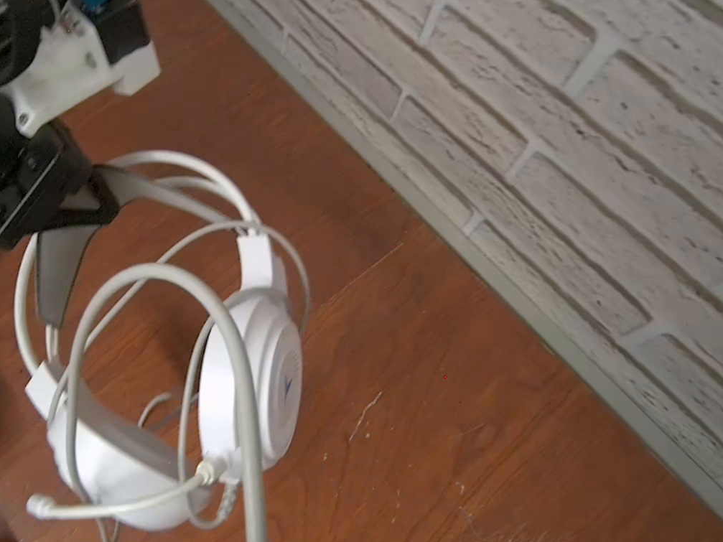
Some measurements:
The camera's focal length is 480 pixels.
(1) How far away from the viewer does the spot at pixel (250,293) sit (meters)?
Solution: 0.260 m
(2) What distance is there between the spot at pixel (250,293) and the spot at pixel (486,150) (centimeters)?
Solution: 32.2 cm
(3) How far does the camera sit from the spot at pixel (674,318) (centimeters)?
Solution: 46.2 cm
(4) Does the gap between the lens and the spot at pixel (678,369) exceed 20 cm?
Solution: Yes
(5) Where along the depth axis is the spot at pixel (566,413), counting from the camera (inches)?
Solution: 19.1 in
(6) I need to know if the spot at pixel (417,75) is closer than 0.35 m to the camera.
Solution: No
